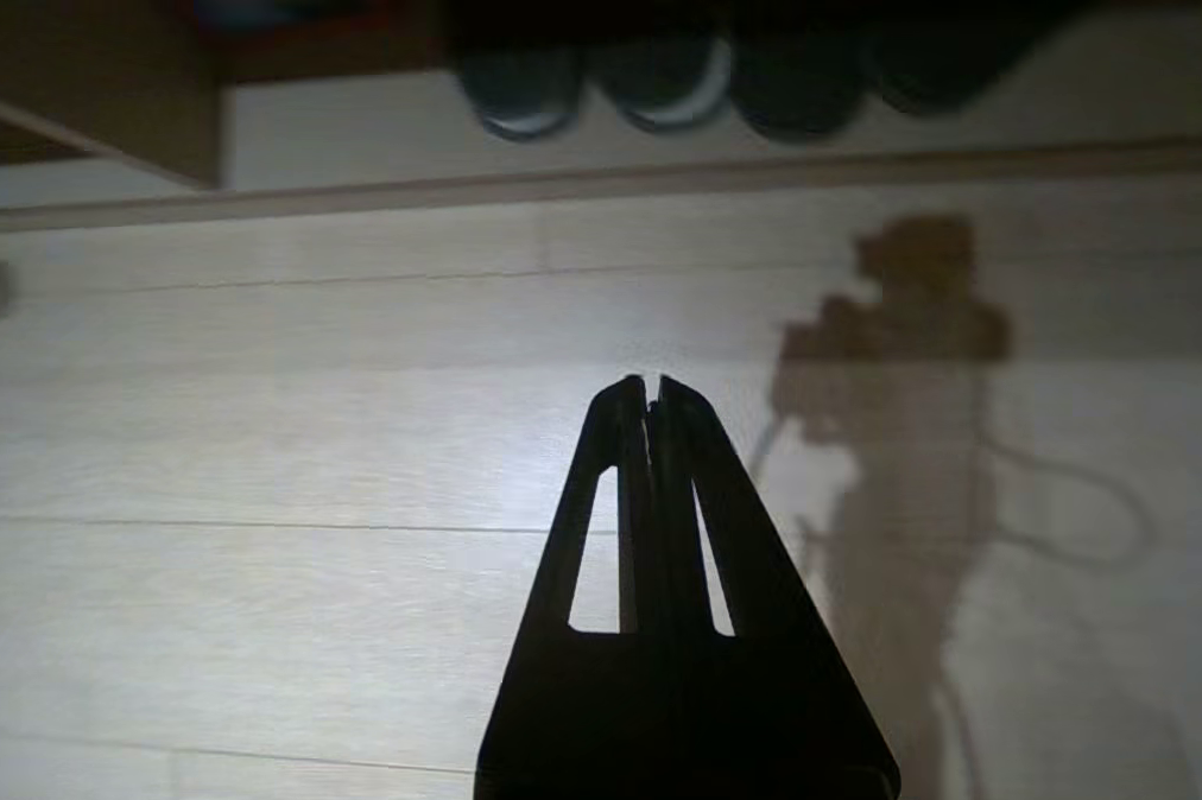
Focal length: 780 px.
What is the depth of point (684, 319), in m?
0.599
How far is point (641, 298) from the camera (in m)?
0.605
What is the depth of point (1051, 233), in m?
0.551
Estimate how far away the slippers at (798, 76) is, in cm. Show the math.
Actual size ≈ 8.1 cm
Endpoints: (734, 72), (864, 82)
Size in the image = √((864 - 734)² + (82 - 72)²) = 130 px
Depth = focal length × actual size / size in the image = 780 × 8.1 / 130 = 48.6 cm
